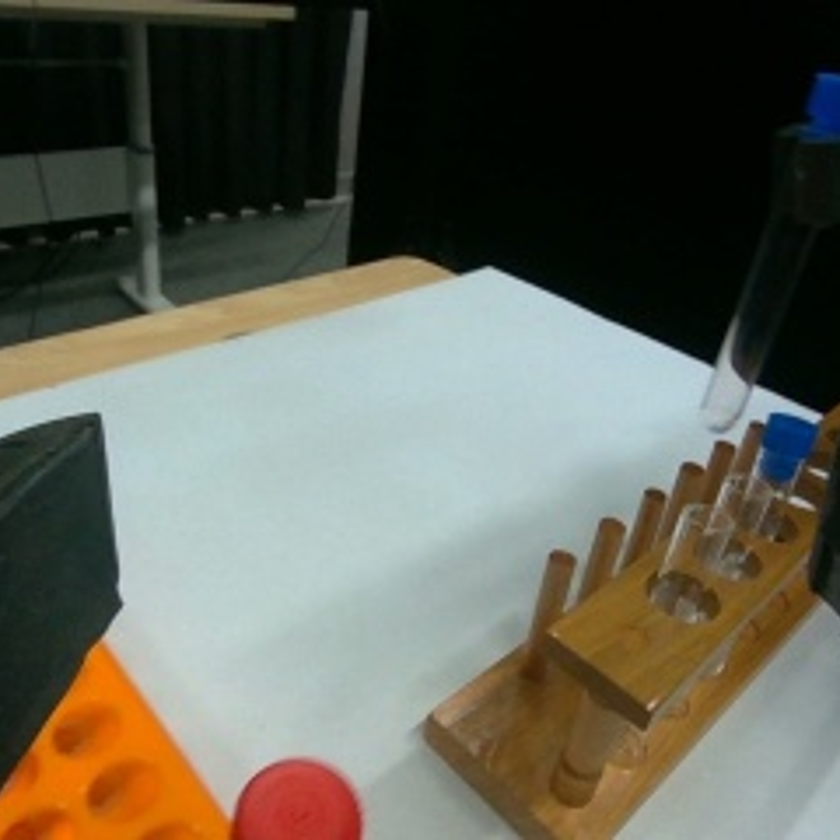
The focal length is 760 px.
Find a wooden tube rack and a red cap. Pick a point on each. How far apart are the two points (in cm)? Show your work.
Wooden tube rack: pixel (579, 757), depth ≈ 23.4 cm
Red cap: pixel (295, 799), depth ≈ 12.1 cm
Gap across the image ≈ 8.6 cm
Depth gap = 23.4 - 12.1 = 11.3 cm
Total distance = √(gap across the image² + depth gap²) = √(8.6² + 11.3²) = 14.2 cm
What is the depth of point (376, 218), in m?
1.60
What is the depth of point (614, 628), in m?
0.21
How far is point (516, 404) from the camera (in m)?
0.49
